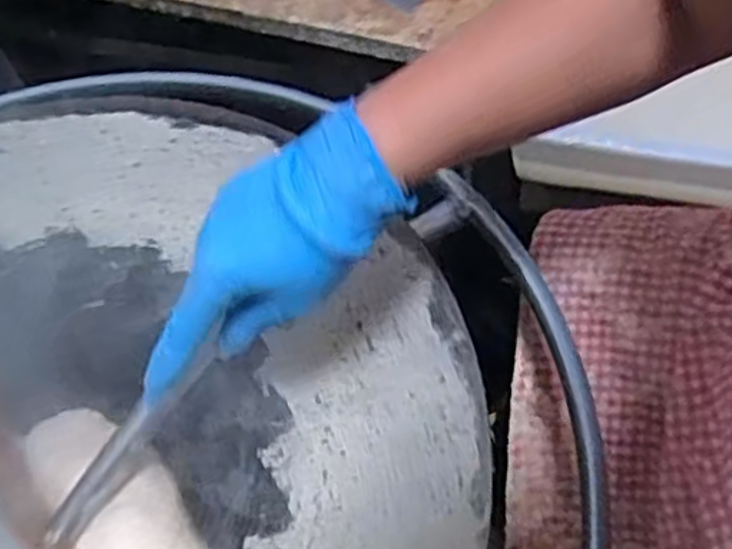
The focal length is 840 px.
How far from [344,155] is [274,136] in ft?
0.833

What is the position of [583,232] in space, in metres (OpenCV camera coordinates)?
(0.168, -0.032, 0.640)

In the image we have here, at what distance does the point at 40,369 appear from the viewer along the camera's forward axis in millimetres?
544

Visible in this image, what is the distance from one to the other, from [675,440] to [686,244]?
14.2 centimetres

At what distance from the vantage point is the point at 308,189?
395mm

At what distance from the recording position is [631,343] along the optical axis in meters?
0.601

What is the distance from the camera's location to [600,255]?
621 mm

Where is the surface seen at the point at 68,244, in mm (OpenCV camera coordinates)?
(-208, -21, 601)

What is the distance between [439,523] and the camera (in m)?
0.465

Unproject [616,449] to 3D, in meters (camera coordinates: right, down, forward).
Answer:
(0.188, 0.131, 0.619)

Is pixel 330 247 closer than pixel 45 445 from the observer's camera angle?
Yes

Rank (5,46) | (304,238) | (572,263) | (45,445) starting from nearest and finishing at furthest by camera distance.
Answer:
(304,238)
(45,445)
(572,263)
(5,46)

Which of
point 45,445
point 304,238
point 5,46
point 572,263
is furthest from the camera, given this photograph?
point 5,46

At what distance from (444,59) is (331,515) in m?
0.257

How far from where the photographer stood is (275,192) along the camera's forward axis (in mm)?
403

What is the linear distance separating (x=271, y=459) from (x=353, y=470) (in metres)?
0.050

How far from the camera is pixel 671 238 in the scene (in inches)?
24.00

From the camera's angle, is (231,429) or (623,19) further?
(231,429)

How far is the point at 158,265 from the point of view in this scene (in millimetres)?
585

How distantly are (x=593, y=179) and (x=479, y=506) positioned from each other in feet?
1.564

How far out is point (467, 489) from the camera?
1.550ft

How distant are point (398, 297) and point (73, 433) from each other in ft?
0.700

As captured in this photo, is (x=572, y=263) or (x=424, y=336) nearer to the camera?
(x=424, y=336)
